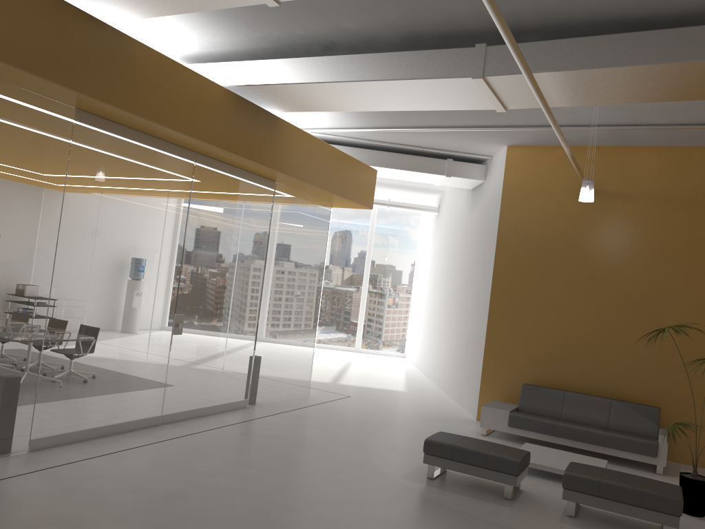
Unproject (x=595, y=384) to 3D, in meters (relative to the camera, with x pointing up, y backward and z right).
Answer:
(-1.78, -9.11, 3.62)

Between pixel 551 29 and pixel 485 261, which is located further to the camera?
pixel 485 261

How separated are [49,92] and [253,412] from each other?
492 centimetres

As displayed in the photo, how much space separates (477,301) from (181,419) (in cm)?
547

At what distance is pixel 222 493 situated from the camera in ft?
17.3

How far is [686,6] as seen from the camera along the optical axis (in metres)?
4.98

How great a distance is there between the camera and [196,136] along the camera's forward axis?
664cm

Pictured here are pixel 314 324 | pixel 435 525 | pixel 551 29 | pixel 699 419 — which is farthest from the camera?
pixel 314 324

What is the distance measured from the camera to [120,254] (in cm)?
649

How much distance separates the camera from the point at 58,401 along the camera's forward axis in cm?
598

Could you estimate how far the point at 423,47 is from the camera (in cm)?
644

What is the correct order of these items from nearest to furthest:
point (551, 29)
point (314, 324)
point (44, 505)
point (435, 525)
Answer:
1. point (44, 505)
2. point (435, 525)
3. point (551, 29)
4. point (314, 324)

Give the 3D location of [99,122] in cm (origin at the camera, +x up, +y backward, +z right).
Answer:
(141, -610, -253)

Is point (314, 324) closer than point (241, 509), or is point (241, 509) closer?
point (241, 509)

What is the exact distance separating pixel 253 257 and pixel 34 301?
3.35 meters

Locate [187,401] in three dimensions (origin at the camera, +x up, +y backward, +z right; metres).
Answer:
(-1.71, -7.65, -2.07)

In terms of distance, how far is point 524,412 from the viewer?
882cm

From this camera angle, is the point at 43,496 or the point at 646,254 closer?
the point at 43,496

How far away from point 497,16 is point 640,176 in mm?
6115

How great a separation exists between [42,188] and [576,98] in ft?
17.0

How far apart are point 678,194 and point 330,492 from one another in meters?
6.64

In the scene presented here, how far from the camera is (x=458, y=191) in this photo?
44.0ft

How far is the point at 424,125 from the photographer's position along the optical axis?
30.9ft
